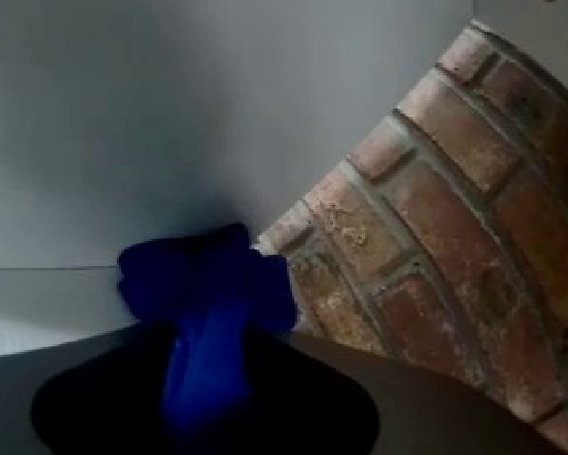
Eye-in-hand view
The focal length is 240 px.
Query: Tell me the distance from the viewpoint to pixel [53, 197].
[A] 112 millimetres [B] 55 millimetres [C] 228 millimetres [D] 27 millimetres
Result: [B] 55 millimetres
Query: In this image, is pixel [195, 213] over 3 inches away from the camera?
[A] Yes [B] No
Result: [A] Yes
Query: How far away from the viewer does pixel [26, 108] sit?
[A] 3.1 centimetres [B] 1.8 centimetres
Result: [A] 3.1 centimetres
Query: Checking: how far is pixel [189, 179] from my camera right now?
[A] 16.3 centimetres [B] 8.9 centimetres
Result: [B] 8.9 centimetres
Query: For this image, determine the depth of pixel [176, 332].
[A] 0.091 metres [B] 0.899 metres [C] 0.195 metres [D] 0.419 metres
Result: [A] 0.091 metres
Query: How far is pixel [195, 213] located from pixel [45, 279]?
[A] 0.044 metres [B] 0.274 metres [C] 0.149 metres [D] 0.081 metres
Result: [D] 0.081 metres
